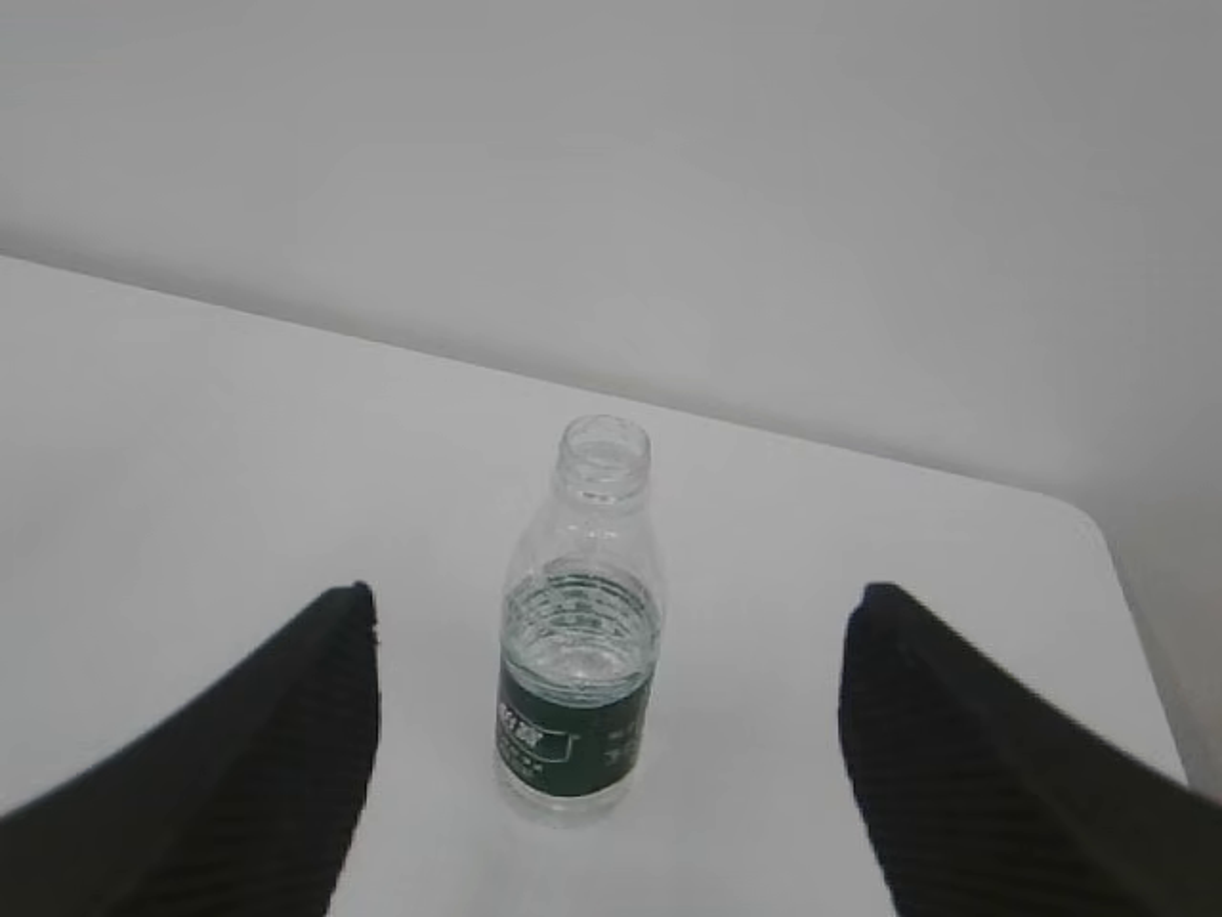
Prompt: Does the bottle at [583, 583] surpass 4 cm in width? True or false?
Response: true

